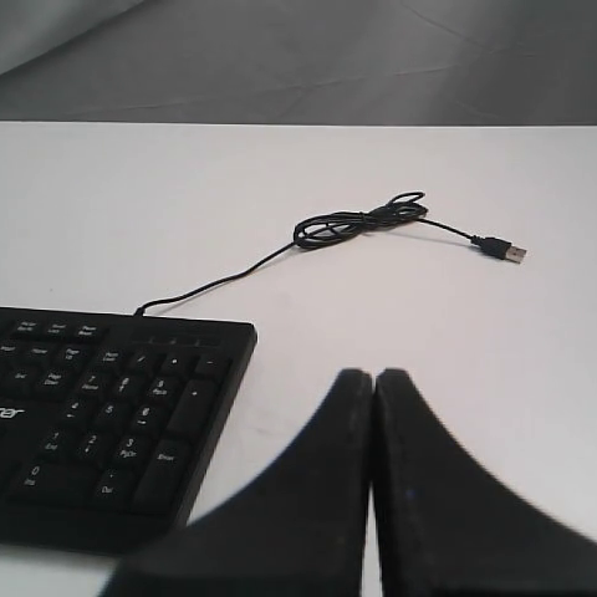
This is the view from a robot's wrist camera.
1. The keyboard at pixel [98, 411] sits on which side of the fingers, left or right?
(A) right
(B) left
(B) left
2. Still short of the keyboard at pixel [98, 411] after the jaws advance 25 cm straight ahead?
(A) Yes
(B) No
(B) No
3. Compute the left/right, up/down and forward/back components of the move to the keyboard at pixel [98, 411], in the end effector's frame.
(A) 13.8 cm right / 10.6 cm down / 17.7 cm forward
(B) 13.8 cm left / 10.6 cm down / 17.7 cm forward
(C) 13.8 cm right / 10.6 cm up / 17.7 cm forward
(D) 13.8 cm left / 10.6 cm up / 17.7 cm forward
(B) 13.8 cm left / 10.6 cm down / 17.7 cm forward
